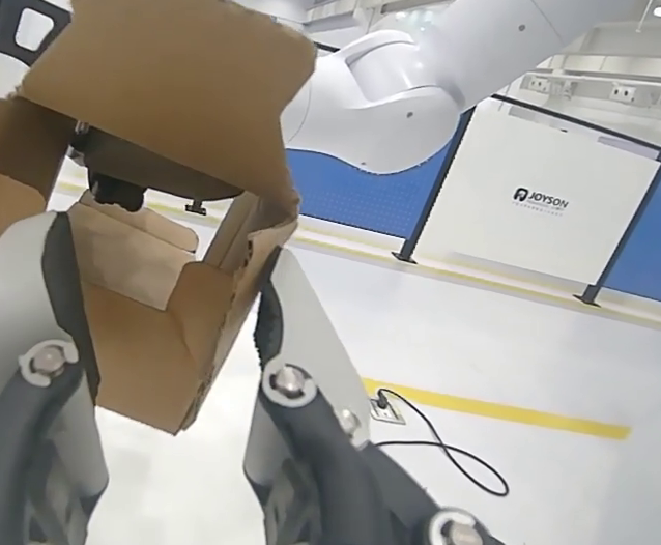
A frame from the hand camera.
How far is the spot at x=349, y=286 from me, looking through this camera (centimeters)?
283.3 cm
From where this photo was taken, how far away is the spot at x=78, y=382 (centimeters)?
7.7 cm
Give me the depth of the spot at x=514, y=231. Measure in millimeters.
3822 mm
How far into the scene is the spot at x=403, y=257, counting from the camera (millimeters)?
3664 mm
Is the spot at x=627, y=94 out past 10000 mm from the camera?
no
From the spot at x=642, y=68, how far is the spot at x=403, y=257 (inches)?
154.7 in
